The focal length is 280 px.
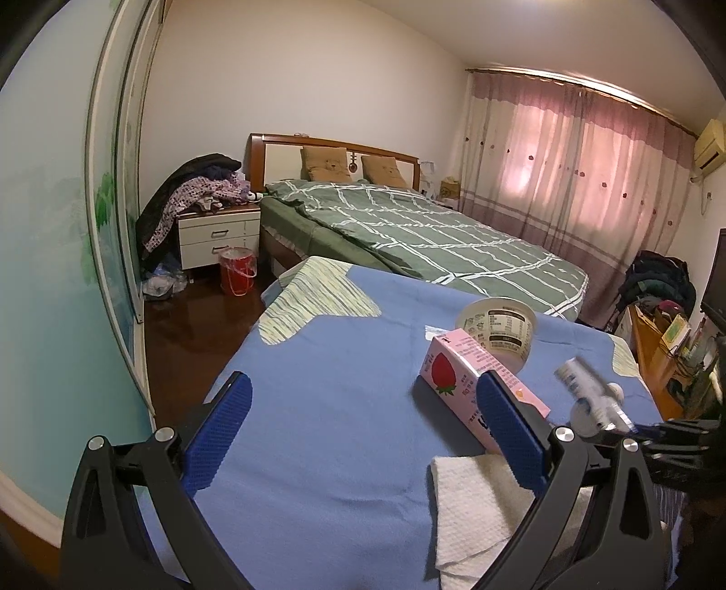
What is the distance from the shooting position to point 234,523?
0.12 m

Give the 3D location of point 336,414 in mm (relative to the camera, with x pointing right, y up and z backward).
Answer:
(-20, -95, -216)

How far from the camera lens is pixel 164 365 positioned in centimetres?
111.3

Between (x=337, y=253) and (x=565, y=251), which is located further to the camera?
(x=565, y=251)

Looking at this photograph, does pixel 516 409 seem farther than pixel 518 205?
No

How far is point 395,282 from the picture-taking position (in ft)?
1.35

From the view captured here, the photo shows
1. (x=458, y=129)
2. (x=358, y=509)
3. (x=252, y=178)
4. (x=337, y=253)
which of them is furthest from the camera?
(x=458, y=129)

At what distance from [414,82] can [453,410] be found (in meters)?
3.41

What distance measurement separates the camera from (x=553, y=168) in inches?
91.19

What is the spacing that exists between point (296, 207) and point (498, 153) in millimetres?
2637

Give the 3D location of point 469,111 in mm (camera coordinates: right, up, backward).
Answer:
(1453, 2492, -2898)

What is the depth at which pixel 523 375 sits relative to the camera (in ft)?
0.95

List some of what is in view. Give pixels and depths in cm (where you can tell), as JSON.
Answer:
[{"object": "tipped paper cup", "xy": [499, 326], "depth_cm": 24.6}, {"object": "pink carton", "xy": [472, 381]}, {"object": "blue cloth", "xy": [345, 436], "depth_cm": 19.9}, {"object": "white paper towel", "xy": [477, 508], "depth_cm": 14.0}, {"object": "wrapper", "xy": [590, 395]}, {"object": "green checked cover", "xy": [431, 235]}]

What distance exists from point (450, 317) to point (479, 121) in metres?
3.67

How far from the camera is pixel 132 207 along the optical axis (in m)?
1.32

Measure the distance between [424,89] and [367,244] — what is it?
2668mm

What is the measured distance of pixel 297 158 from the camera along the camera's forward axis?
210.2cm

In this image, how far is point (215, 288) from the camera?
178.0 centimetres
